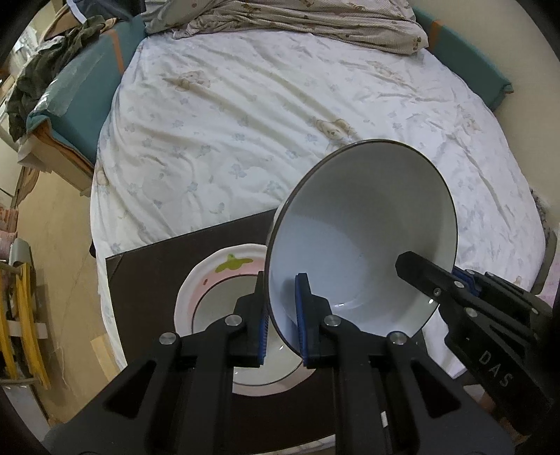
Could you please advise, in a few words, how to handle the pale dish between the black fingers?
Grip the rim gently and steadily.
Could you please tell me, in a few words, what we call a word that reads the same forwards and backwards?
A palindrome
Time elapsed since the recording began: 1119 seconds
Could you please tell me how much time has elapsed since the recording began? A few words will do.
1119 seconds
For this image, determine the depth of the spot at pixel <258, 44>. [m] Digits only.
0.522
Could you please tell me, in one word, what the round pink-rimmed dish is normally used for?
Eating
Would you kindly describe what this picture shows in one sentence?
A black gripper holds a pale round dish above a pink-rimmed dish on a dark surface, with a white sheet spread out behind.
